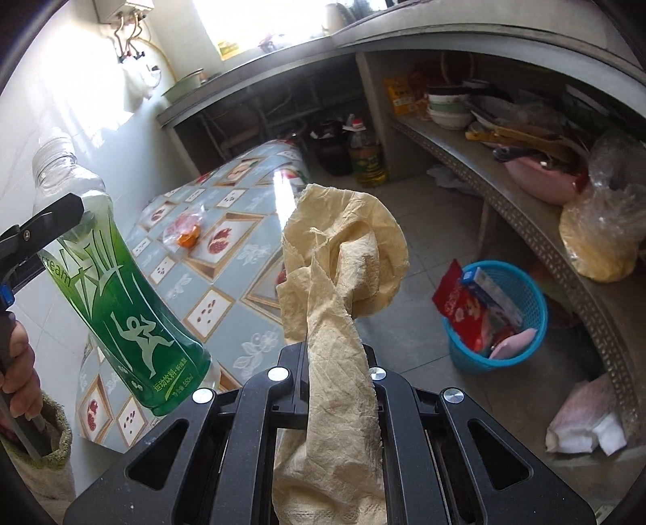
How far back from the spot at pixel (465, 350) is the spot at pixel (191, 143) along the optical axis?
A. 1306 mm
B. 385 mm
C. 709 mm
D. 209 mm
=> C
